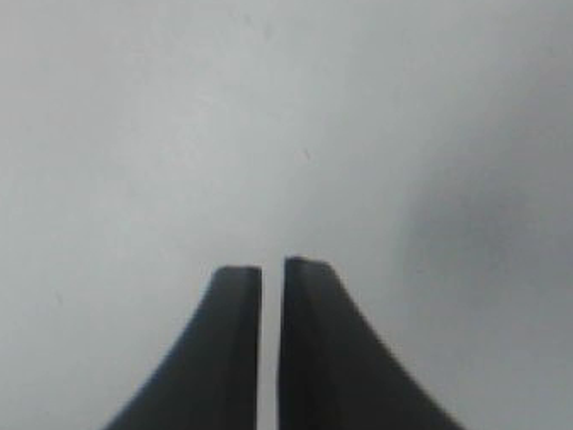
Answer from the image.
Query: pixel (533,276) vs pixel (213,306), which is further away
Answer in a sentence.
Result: Pixel (533,276) is further away.
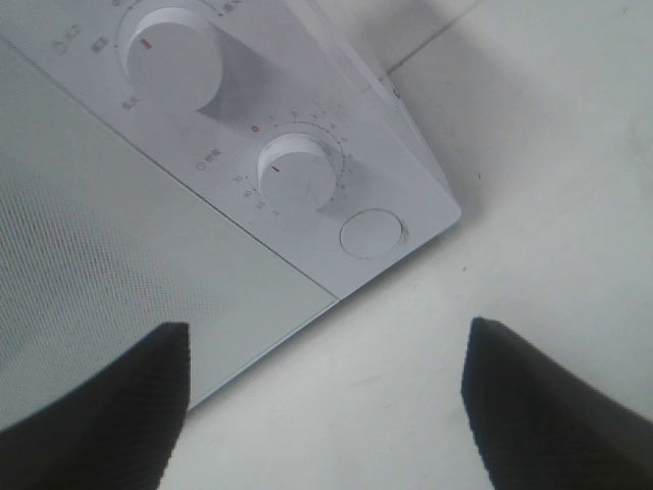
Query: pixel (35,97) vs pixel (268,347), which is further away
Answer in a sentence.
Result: Pixel (268,347) is further away.
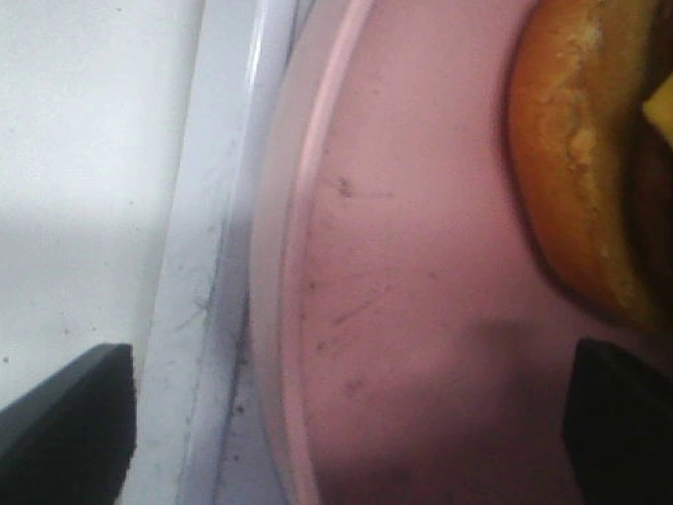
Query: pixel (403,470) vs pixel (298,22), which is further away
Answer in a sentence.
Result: Pixel (403,470) is further away.
